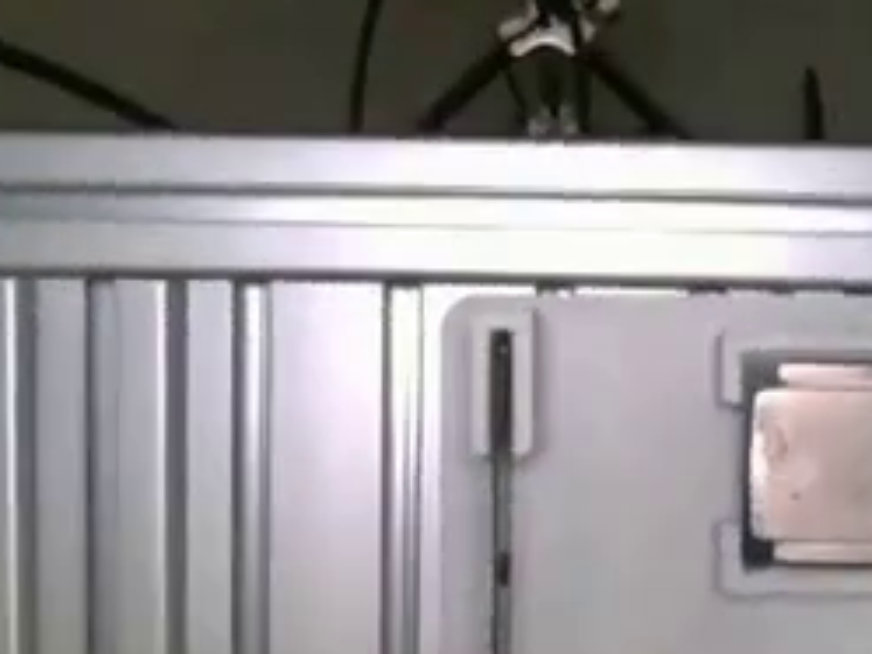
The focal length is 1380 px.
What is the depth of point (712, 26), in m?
1.21
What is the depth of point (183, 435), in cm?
36.3
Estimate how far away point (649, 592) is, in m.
0.35
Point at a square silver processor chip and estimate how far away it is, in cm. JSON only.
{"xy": [831, 480], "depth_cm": 34.0}
